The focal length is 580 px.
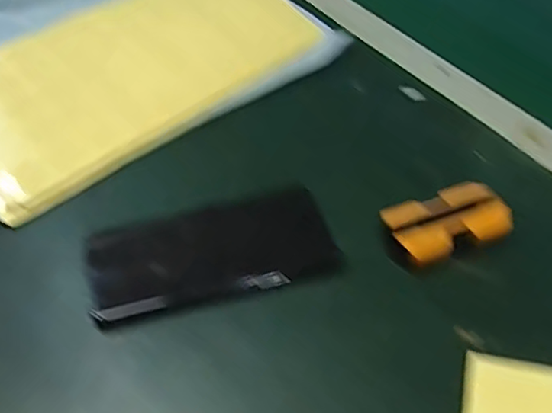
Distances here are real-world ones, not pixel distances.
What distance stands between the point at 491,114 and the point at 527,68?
458 millimetres

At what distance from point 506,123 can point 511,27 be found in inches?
18.24

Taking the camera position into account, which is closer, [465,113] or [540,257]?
[540,257]

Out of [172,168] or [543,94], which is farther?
[543,94]

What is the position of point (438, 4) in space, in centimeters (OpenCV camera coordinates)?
(23.9, -29.7, 85.7)

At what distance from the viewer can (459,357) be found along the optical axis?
1.048 feet

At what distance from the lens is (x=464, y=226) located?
0.368 metres

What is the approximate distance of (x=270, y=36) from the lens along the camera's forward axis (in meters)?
0.523

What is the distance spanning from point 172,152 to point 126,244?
99 mm

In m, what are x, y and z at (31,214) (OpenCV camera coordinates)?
(-0.172, 0.006, 0.405)

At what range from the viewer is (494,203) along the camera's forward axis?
378 millimetres

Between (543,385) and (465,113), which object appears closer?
(543,385)

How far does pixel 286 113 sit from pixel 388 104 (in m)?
0.088

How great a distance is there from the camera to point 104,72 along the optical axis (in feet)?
1.553

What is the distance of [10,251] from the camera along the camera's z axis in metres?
0.384

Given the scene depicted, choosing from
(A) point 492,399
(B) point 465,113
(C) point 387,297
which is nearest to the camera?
(A) point 492,399

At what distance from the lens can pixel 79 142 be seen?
440 millimetres

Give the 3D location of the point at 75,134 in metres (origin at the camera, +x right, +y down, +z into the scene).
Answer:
(-0.155, -0.056, 0.445)

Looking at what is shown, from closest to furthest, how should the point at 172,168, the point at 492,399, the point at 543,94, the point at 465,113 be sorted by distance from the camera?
the point at 492,399 < the point at 172,168 < the point at 465,113 < the point at 543,94

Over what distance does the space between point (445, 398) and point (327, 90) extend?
0.901ft

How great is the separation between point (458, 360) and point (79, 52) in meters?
0.378

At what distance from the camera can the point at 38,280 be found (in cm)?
36.5

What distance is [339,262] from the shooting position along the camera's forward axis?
1.184 ft
